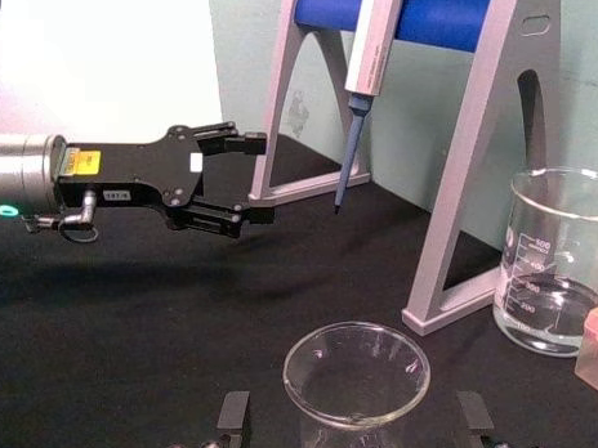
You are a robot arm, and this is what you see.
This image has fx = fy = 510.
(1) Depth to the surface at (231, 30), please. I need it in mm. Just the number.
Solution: 943
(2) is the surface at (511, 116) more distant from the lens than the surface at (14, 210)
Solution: yes
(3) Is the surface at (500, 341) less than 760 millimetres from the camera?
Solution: yes
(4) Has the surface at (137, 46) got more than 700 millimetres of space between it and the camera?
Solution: yes
